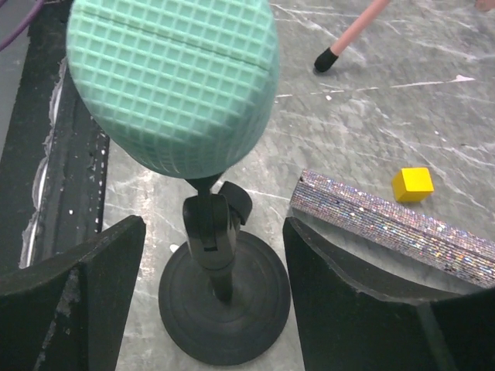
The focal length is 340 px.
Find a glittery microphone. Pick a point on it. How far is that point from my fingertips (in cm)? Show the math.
Where the fingertips would meet: at (211, 226), depth ~ 14.9 cm
Glittery microphone: at (485, 263), depth ~ 26.1 cm
Forward = object depth - fingertip depth = 26.1 - 14.9 = 11.2 cm
Right of the fingertips ~ 21.1 cm
Down from the fingertips ~ 4.4 cm
Distance = sqrt(forward**2 + right**2 + down**2) = sqrt(11.2**2 + 21.1**2 + 4.4**2) = 24.3 cm
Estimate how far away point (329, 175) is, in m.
0.346
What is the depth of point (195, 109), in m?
0.055
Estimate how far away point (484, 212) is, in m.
0.322
